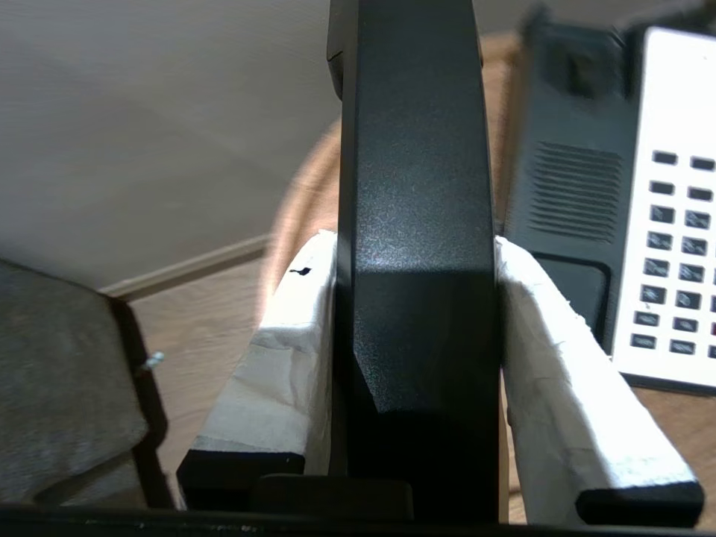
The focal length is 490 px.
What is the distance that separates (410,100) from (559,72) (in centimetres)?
21.4

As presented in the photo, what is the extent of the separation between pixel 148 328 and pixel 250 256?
235mm

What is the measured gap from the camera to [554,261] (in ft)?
0.865

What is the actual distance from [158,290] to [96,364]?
26.3cm

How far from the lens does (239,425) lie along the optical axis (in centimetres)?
6.5

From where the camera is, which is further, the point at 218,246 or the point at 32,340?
the point at 218,246

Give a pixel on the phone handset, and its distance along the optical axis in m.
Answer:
(412,187), 0.103 m

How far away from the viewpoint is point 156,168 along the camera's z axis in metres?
0.521

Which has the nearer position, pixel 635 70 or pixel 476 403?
pixel 476 403

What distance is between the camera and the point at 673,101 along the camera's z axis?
26.8cm

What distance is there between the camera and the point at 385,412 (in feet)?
0.293

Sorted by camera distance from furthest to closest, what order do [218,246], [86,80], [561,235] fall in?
[218,246]
[86,80]
[561,235]

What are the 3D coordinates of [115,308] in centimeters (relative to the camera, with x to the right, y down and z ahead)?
(-43.3, 7.2, 86.6)

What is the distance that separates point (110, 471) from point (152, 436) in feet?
0.620

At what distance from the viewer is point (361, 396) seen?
90 mm

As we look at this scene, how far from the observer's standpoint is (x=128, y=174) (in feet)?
1.689

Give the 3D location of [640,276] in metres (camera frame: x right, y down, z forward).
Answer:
(0.155, 0.004, 0.260)

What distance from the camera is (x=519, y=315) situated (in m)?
0.089
